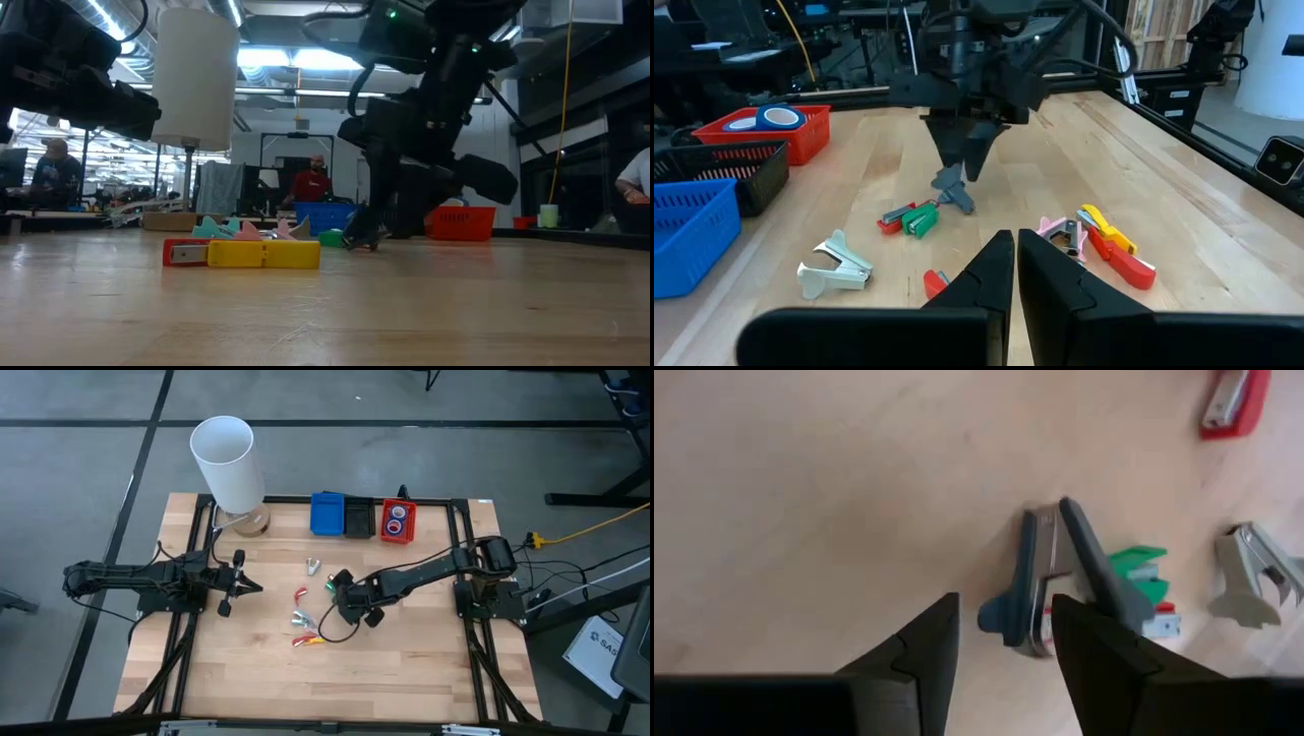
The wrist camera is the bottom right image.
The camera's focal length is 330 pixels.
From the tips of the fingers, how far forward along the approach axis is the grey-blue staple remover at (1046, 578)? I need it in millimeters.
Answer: Close to 12mm.
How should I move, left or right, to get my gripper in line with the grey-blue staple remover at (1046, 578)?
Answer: Pretty sure it's right.
